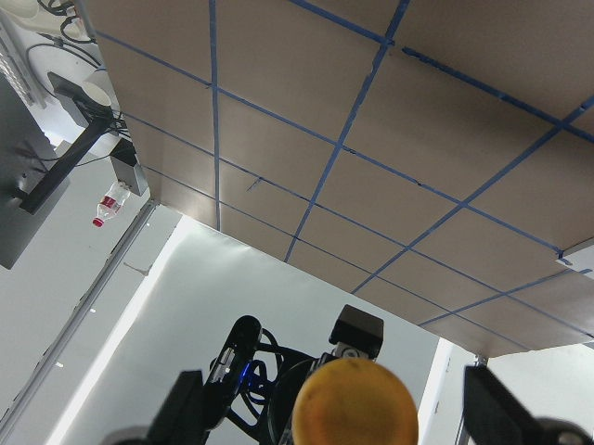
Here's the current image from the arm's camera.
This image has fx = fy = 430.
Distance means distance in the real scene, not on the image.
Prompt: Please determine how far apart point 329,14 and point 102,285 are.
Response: approximately 1073 mm

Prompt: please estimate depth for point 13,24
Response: approximately 981 mm

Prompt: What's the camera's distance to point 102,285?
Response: approximately 1284 mm

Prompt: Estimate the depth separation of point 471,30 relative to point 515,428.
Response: approximately 363 mm

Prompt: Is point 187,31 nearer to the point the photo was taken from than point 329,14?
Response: no

